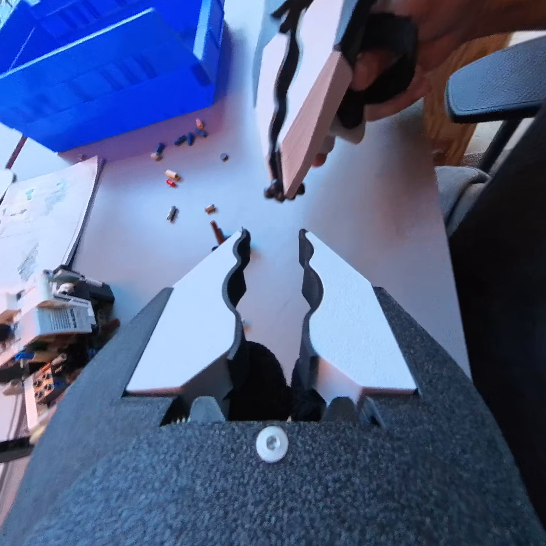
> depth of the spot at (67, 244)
It's roughly 30.1 cm from the lens.
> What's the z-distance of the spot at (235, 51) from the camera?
I'd say 33.4 cm.
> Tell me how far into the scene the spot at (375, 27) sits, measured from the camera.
About 12.2 cm from the camera.
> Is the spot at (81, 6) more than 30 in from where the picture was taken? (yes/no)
No.
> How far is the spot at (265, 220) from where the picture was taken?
Its depth is about 23.2 cm.
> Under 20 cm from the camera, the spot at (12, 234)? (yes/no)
No.
